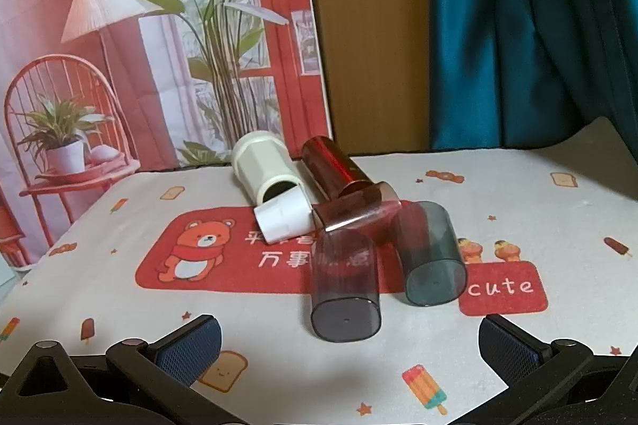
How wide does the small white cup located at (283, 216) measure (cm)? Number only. 6.9
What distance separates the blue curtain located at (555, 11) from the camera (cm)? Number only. 42.7
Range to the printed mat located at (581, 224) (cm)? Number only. 45.6
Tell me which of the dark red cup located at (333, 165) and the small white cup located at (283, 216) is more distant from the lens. dark red cup
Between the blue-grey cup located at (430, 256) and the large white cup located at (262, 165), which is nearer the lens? blue-grey cup
